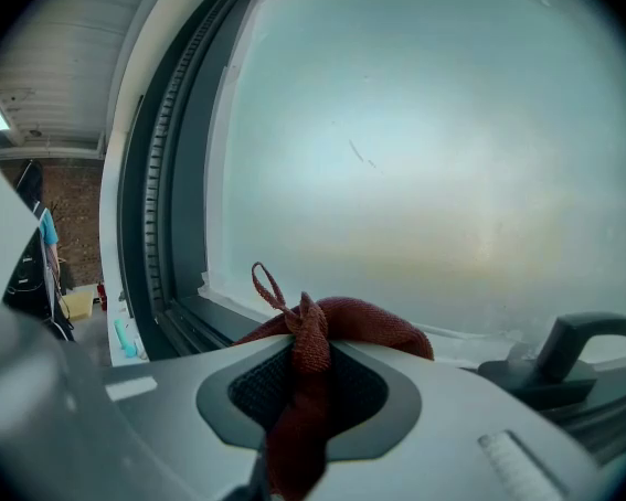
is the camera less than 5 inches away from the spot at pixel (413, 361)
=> yes
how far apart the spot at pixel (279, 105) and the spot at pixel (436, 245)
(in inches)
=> 7.8
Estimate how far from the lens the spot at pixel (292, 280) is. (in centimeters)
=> 15.4
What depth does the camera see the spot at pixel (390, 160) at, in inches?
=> 4.1
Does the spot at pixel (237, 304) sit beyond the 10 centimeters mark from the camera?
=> yes
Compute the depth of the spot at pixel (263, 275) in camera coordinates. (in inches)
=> 6.8
